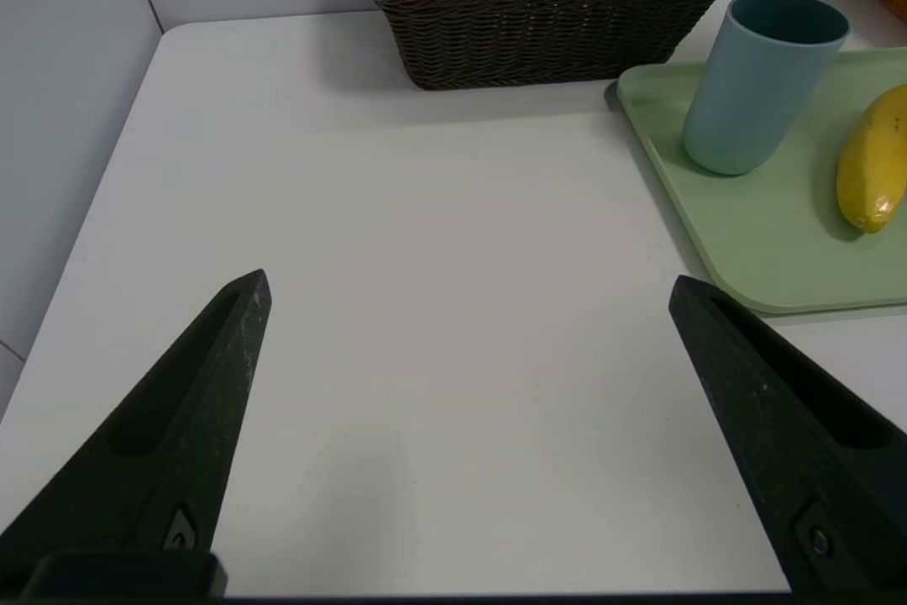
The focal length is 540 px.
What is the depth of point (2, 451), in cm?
29.3
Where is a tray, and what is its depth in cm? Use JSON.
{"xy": [790, 259], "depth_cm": 35.2}
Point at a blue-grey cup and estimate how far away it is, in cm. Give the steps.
Position in the image: (731, 127)
Endpoints: (710, 53), (802, 107)
Size in the image = √((802 - 710)² + (107 - 53)²) = 107 px
Physical size ≈ 6.9 cm
Depth = focal length · physical size / size in the image = 540 · 6.9 / 107 = 34.8 cm
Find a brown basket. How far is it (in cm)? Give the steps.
Position in the image: (474, 43)
Endpoints: (397, 44), (677, 44)
Size in the image = 677 - 397 = 280 px
Physical size ≈ 23.9 cm
Depth = focal length · physical size / size in the image = 540 · 23.9 / 280 = 46.1 cm
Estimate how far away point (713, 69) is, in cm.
36.1
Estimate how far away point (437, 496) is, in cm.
27.1
